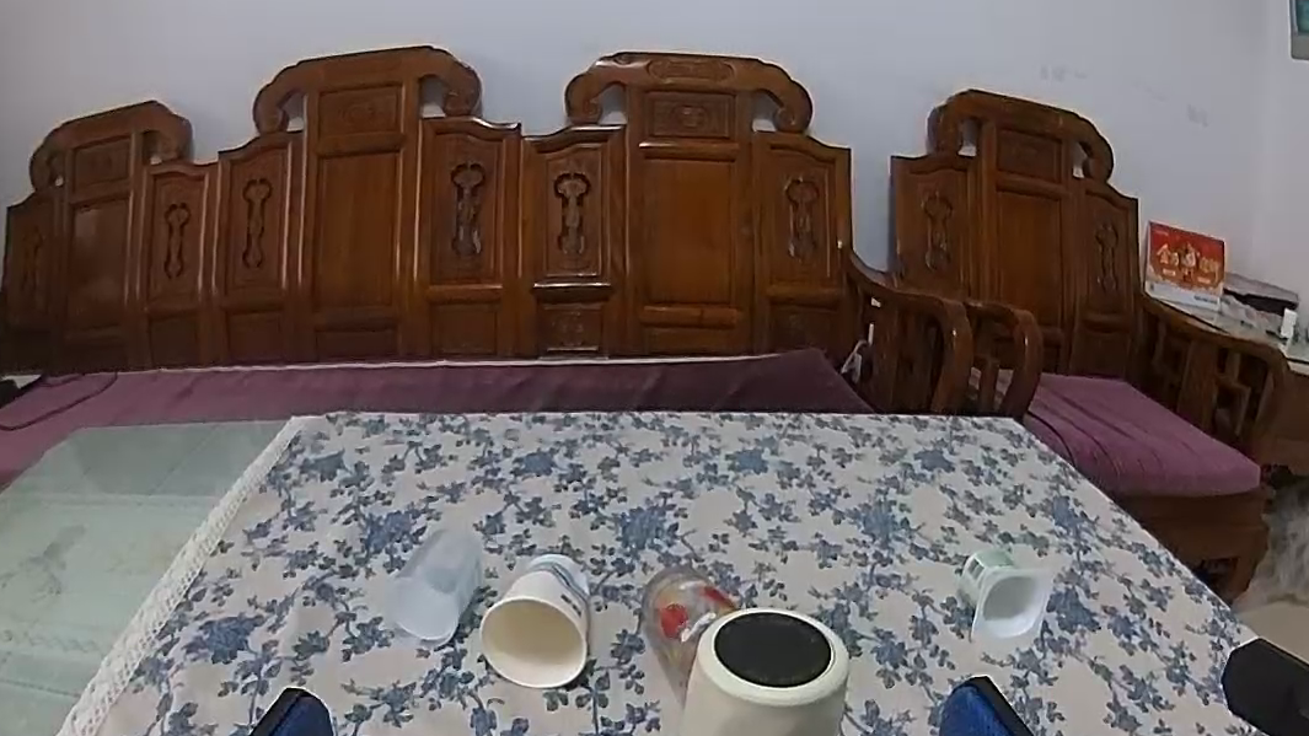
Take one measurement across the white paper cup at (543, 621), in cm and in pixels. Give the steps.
Real span ≈ 6.9 cm
Endpoints: (484, 619), (589, 623)
Apparent span = √((589 − 484)² + (623 − 619)²) = 105 px
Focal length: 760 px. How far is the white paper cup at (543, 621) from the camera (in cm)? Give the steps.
Distance from the camera = focal length × real span ÷ apparent span = 760 × 6.9 ÷ 105 = 49.9 cm
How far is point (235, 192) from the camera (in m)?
1.43
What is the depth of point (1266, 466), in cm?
119.9
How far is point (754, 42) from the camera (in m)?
1.42
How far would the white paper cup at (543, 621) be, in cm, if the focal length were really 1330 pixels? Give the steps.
Distance from the camera = focal length × real span ÷ apparent span = 1330 × 6.9 ÷ 105 = 87.4 cm
